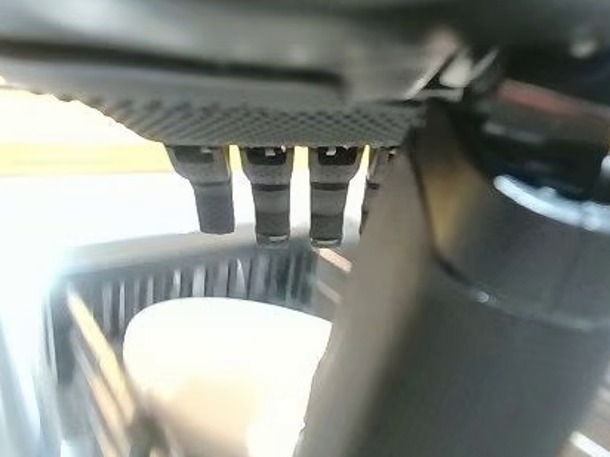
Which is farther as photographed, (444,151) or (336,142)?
(336,142)

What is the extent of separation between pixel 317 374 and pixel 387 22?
0.055m

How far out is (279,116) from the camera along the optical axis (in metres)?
0.068

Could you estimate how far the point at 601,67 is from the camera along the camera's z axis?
0.050m

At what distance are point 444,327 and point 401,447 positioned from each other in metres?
0.020

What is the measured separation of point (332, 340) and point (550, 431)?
0.110 ft

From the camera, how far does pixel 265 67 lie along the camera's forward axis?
54 mm

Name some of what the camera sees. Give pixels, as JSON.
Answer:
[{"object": "plate", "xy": [212, 376]}]

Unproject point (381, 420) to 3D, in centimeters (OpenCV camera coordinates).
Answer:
(1.1, 2.7, 6.0)

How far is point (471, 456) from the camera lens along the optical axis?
0.189 feet

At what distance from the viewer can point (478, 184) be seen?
5.0 cm

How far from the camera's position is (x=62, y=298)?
296mm

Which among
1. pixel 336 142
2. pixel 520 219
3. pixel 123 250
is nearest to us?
pixel 520 219

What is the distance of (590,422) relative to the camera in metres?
0.231

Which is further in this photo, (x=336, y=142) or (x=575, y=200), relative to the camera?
(x=336, y=142)

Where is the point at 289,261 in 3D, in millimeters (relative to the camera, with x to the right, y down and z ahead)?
(-14, 31, 398)

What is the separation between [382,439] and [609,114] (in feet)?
0.165

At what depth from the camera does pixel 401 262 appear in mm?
57
